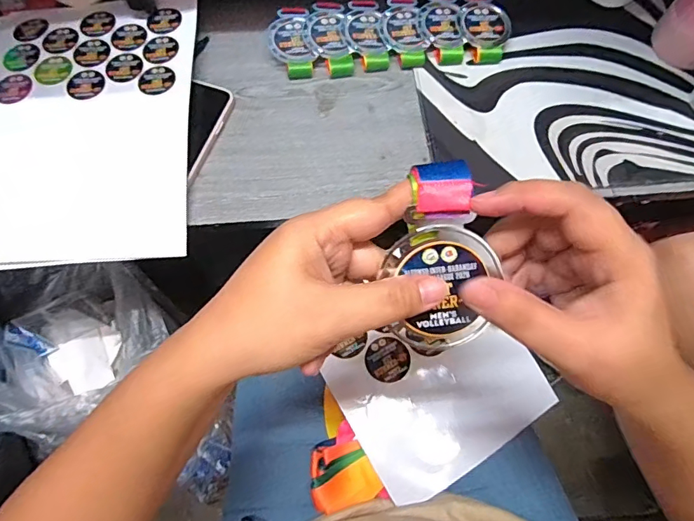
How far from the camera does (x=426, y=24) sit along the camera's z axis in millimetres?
519

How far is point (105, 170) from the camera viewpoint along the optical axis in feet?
1.465

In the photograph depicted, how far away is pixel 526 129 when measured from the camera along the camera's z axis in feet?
1.622

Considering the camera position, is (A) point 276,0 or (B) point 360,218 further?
(A) point 276,0

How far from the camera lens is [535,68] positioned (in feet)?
1.733

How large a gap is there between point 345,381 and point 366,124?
268 millimetres

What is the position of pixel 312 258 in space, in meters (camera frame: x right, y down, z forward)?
(-0.016, -0.001, 0.222)

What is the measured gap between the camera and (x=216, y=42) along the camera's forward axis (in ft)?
1.748

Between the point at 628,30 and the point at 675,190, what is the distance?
0.222 m

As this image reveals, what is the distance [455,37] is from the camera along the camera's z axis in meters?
0.518

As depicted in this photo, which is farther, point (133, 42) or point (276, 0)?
point (276, 0)

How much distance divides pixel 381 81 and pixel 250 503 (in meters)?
0.463

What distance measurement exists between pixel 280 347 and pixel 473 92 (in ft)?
1.348

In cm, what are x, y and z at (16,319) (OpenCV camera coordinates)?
(-48.8, 8.8, 69.5)

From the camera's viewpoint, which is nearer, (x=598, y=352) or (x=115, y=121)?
(x=598, y=352)

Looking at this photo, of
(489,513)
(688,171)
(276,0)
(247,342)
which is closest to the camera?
(247,342)

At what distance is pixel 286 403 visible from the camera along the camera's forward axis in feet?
1.621

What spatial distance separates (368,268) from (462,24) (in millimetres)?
400

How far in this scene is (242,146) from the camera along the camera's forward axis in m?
0.474

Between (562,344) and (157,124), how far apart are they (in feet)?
1.329

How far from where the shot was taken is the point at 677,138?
0.494 metres

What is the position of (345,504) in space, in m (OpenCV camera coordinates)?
(-0.002, 0.238, 0.461)

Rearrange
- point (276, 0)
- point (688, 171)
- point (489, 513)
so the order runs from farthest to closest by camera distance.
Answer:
1. point (276, 0)
2. point (688, 171)
3. point (489, 513)
